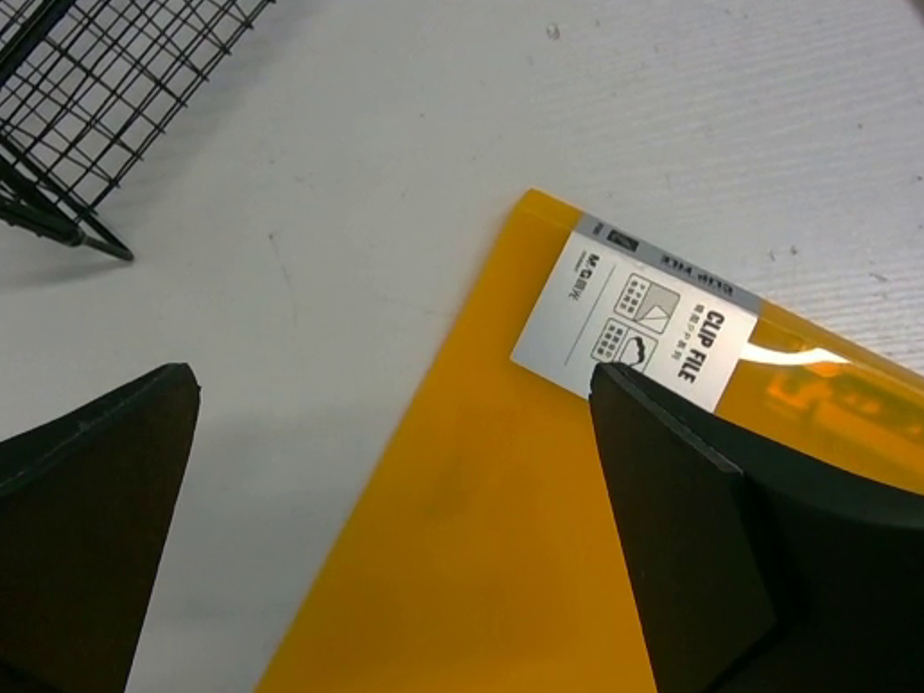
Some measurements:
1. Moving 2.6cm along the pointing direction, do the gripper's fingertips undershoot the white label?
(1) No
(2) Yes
2
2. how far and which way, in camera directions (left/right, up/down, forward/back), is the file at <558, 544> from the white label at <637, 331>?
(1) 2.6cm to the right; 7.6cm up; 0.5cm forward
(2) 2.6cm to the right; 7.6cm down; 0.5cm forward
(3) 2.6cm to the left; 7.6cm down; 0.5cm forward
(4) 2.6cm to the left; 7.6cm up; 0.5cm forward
3
